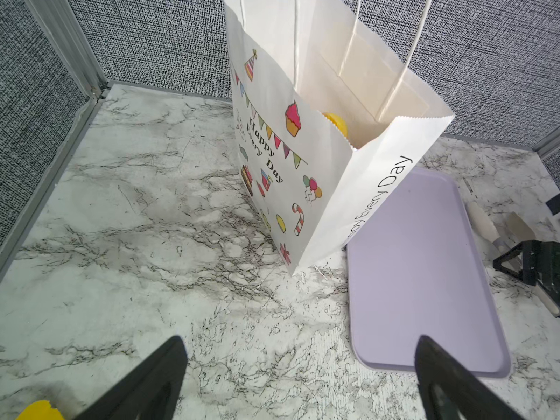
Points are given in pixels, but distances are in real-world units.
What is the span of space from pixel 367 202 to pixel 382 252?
0.198 metres

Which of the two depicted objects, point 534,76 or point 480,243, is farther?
point 534,76

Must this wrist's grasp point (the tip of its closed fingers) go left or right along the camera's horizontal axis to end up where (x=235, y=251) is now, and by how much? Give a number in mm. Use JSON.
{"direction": "left", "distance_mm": 77}

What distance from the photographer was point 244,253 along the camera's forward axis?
1.276 ft

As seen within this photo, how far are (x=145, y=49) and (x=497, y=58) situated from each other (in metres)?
0.755

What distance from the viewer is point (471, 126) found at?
61.4 centimetres

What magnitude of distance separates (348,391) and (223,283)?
22.7 centimetres

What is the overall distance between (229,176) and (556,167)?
3.007 ft

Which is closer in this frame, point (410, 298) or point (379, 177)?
point (379, 177)

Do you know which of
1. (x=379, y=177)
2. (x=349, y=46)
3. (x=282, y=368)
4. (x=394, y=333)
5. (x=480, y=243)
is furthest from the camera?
(x=480, y=243)

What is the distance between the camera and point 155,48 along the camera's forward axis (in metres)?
0.514

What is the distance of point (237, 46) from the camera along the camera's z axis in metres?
0.239

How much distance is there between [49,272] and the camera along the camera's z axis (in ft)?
1.144

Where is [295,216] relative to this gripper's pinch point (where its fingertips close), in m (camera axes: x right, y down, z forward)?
(0.012, -0.045, 0.173)

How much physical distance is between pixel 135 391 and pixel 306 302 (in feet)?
1.041

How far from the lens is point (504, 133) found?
627 millimetres

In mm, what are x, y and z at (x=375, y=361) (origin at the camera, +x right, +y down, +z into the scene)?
(141, 209, 330)

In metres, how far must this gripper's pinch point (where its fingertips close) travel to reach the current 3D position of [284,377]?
0.273

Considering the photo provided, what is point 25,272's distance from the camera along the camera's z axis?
0.346 metres

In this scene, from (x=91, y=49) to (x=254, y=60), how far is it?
50.6 centimetres

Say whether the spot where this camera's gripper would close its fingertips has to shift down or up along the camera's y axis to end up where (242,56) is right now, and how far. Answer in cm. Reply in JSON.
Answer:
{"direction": "up", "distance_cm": 19.1}

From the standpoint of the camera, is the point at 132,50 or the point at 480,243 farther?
the point at 132,50

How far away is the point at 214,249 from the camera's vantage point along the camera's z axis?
0.387m

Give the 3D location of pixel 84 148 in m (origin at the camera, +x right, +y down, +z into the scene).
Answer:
(-0.345, -0.102, 0.449)

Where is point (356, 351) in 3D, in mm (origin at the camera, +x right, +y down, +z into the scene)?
(114, 195, 334)

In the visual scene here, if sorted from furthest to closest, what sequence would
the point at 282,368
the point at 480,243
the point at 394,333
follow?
1. the point at 480,243
2. the point at 394,333
3. the point at 282,368

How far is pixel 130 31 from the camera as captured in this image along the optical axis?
49.3cm
